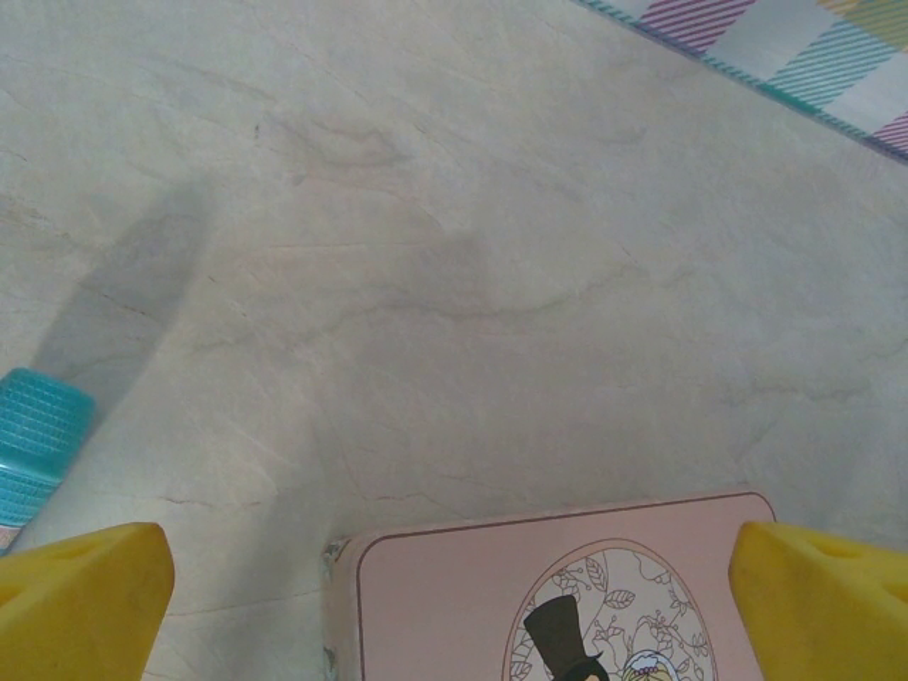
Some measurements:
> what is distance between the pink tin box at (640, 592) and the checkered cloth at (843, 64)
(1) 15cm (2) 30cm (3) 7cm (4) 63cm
(4) 63cm
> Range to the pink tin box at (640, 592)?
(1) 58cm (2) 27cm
(2) 27cm
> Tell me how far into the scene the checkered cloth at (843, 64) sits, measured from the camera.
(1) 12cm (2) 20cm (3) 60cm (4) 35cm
(3) 60cm
